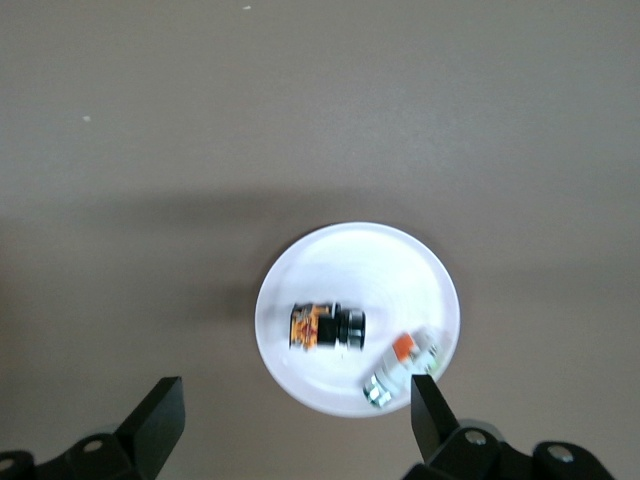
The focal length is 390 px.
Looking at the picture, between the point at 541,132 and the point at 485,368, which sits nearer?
the point at 541,132

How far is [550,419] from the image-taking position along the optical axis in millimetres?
385

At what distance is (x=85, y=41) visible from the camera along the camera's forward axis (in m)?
0.324

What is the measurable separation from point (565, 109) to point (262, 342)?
13.32 inches

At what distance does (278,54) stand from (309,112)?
54mm

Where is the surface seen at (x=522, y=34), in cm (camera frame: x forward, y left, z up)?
(32.1, -16.8, 17.4)

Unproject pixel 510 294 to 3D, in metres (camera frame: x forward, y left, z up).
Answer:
(0.362, -0.177, -0.050)

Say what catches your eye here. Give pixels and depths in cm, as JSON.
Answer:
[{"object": "switch", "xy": [402, 365], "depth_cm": 34.2}]

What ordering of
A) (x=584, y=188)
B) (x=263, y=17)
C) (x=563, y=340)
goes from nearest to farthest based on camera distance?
1. (x=263, y=17)
2. (x=584, y=188)
3. (x=563, y=340)

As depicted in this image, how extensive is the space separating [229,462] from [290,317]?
172 millimetres

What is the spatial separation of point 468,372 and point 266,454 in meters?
0.220

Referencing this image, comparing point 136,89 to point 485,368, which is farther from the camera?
point 485,368

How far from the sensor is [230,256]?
1.171ft

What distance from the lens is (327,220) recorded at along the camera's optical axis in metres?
0.350

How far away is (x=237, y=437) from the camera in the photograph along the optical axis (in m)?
0.390

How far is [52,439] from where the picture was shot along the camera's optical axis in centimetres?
39.1

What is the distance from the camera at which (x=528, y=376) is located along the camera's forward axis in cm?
37.7

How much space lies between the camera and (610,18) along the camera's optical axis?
31.9 centimetres
